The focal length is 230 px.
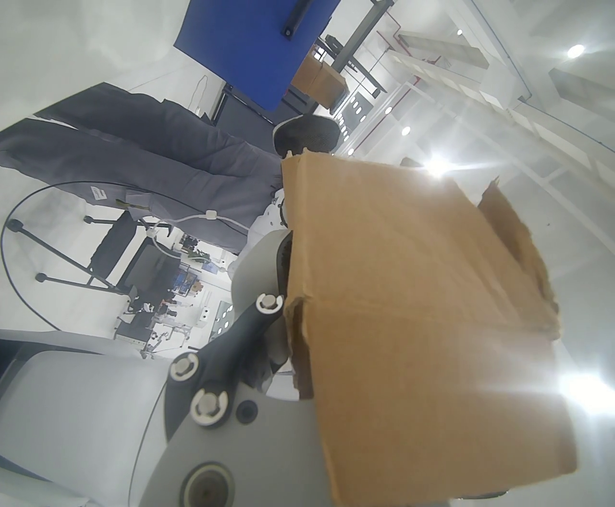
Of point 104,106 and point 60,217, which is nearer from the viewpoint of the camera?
point 104,106

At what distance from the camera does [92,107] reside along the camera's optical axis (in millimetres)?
709

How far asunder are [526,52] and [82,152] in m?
7.090

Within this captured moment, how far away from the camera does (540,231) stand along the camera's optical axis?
4.216 metres

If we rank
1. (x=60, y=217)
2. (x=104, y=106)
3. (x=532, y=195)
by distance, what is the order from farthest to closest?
1. (x=532, y=195)
2. (x=60, y=217)
3. (x=104, y=106)

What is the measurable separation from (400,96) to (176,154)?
7288mm

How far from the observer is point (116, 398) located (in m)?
0.304

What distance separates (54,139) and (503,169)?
6.656m

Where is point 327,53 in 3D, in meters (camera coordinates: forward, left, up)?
(2.791, -0.360, 2.525)

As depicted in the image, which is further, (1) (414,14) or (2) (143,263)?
(1) (414,14)

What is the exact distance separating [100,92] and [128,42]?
0.737 m

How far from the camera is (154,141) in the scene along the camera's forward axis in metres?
0.776

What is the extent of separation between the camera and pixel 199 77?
266.6 cm

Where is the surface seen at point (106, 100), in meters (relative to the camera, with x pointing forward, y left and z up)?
(0.722, 0.648, 0.516)

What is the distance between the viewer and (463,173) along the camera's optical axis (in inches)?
201.96

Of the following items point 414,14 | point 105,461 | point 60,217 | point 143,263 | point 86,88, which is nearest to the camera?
point 86,88

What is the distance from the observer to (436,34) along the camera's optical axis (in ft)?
16.864

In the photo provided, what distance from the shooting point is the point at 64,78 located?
0.182 metres

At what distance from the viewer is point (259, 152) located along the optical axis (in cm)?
88.7

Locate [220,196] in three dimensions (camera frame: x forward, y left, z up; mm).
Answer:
(764, 260, 189)

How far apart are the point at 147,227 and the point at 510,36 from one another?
6788 mm

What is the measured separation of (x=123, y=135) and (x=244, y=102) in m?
4.365

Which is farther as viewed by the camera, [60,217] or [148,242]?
[148,242]
